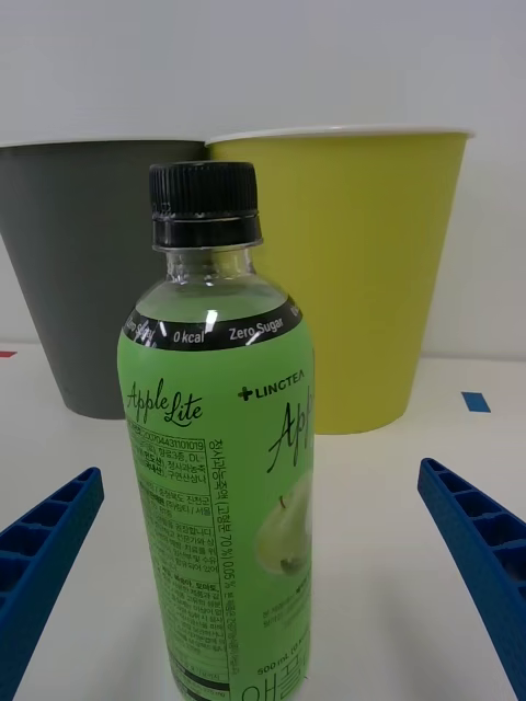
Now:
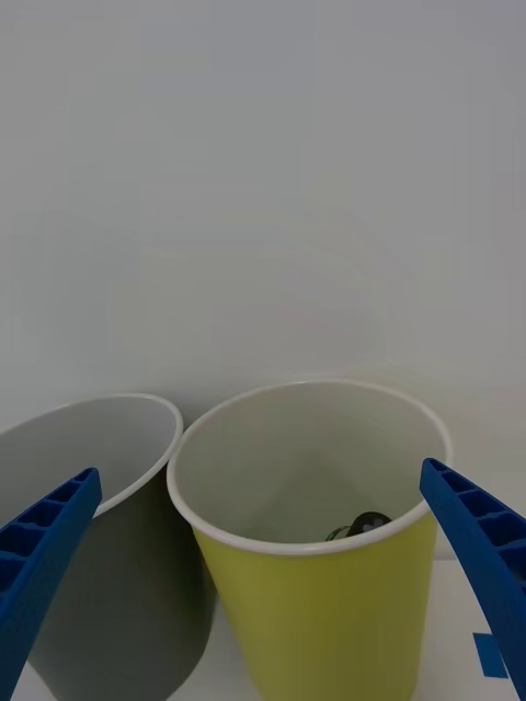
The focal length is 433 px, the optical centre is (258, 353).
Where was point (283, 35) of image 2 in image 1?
out of view
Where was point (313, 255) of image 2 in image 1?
[361, 10]
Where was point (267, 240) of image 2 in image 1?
out of view
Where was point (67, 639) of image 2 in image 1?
[88, 310]
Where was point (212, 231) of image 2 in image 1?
out of view
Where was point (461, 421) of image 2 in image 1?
[477, 209]
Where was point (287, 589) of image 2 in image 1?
[315, 219]
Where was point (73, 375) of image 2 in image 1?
[111, 135]
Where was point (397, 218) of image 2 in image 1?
out of view
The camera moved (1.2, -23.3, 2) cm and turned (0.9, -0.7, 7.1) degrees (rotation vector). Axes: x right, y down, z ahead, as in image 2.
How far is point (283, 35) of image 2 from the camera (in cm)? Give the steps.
In image 1: out of view, so can't triangulate
Depth by eye ~ 32.3 cm
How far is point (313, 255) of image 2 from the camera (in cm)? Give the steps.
In image 1: (361, 10)
Lens distortion: too large to triangulate
Depth by eye ~ 37.3 cm
